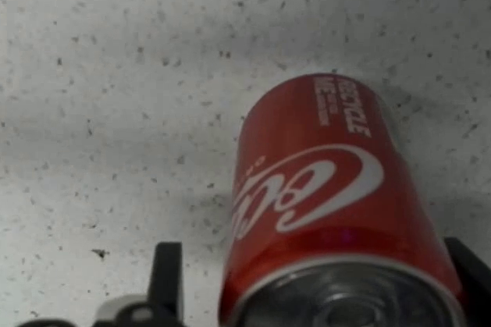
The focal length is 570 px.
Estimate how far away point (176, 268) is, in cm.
14.5
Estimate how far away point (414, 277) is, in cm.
11.9
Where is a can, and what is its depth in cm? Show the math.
Pixel: (341, 318)
Edge pixels: (231, 235), (434, 231)
Apparent size = sqrt((434 - 231)**2 + (235 - 231)**2) = 203 px
True size ~ 4.7 cm
Depth = focal length * true size / apparent size = 570 * 4.7 / 203 = 13.2 cm
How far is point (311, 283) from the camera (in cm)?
12.1
